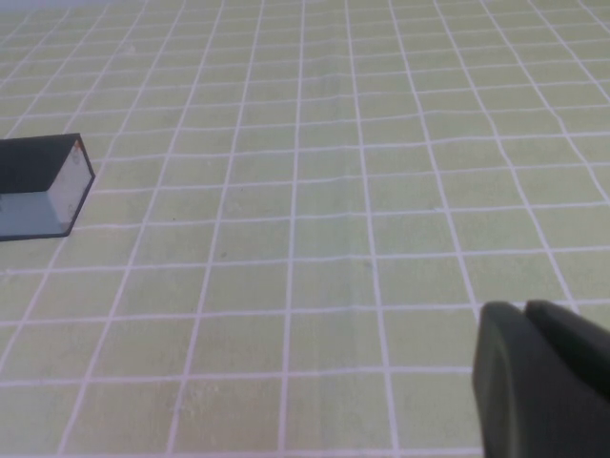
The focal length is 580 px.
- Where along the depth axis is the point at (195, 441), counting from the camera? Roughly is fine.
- 26 cm
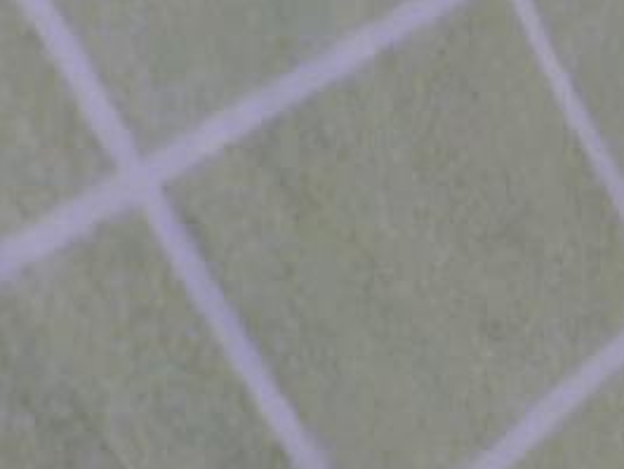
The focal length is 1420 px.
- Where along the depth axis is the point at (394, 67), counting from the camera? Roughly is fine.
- 13 cm
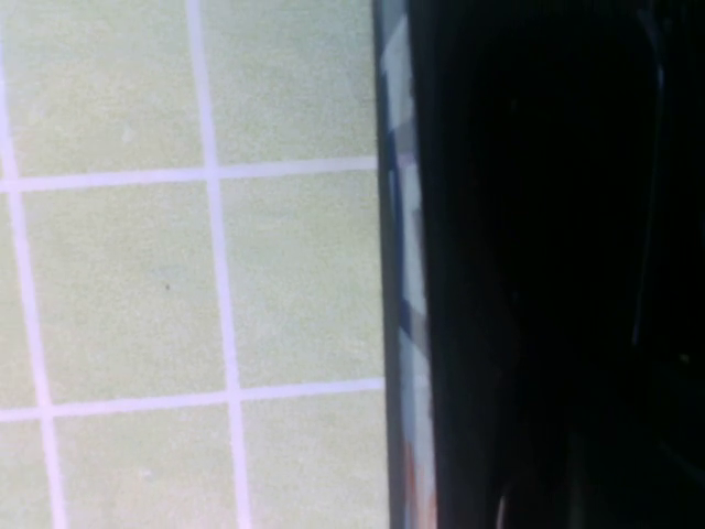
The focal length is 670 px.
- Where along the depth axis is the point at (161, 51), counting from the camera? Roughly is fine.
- 14 cm
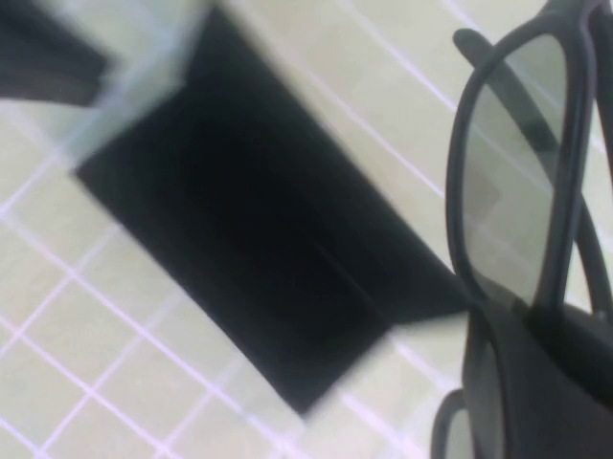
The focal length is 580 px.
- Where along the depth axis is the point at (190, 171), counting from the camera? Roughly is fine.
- 29 cm
